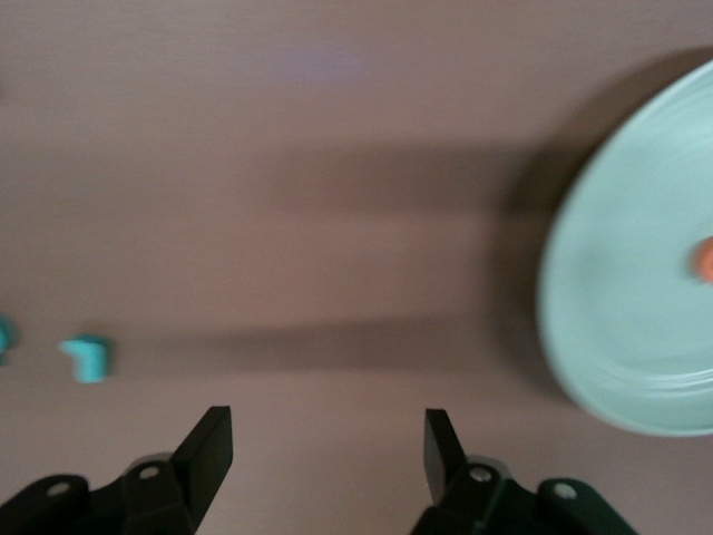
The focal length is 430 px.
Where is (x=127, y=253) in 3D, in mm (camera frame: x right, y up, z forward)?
(-114, 8, 211)

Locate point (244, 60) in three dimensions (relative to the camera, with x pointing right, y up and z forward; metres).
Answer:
(-0.048, 0.088, 0.181)

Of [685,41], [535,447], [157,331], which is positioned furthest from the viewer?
[535,447]

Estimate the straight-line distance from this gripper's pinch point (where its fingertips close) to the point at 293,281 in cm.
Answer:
8.1

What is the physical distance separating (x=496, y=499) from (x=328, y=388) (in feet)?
0.507

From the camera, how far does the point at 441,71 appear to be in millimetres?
186

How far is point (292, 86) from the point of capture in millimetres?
185

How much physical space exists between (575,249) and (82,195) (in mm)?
233

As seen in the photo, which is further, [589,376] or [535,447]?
[535,447]

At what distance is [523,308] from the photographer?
23.1 centimetres

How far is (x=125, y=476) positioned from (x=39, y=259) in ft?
0.493

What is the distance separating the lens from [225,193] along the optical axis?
7.94 inches

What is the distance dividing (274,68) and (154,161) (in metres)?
0.069

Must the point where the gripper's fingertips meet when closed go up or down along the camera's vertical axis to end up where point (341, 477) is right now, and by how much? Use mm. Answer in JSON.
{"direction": "down", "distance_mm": 73}

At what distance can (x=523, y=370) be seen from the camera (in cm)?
24.7

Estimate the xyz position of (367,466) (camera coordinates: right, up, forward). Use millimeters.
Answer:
(5, -124, 270)

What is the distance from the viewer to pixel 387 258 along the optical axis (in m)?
0.217

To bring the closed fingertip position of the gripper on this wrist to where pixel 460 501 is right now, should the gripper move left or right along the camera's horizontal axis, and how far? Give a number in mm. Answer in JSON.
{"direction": "right", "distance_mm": 34}

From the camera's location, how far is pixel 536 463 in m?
0.276

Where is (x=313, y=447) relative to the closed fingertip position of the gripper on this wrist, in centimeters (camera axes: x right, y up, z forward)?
(-1.7, -4.9, 9.9)

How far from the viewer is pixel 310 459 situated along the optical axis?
0.266m

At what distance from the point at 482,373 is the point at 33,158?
0.249 m

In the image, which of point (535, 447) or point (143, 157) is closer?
point (143, 157)

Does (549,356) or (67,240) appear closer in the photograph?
(67,240)

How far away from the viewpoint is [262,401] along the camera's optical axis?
24.8 cm

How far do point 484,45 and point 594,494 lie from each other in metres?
0.169

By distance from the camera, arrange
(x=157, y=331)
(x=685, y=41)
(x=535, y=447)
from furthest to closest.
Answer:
(x=535, y=447) > (x=157, y=331) > (x=685, y=41)
